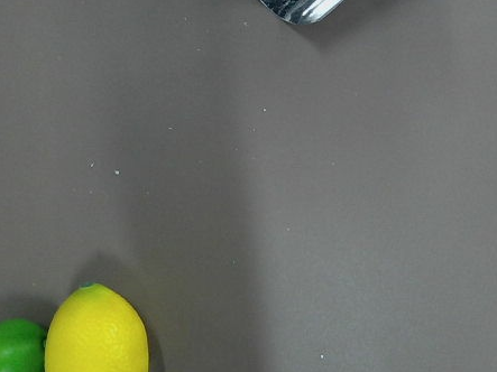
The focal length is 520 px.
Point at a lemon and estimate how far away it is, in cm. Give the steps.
Location: (95, 351)
Endpoints: (46, 342), (146, 342)
Size in the image = 146 - 46 = 100 px
Actual size ~ 6.3 cm
Distance = focal length * actual size / size in the image = 520 * 6.3 / 100 = 32.8 cm
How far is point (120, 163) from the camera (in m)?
0.385
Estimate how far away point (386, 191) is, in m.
0.370
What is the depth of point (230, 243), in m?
0.380
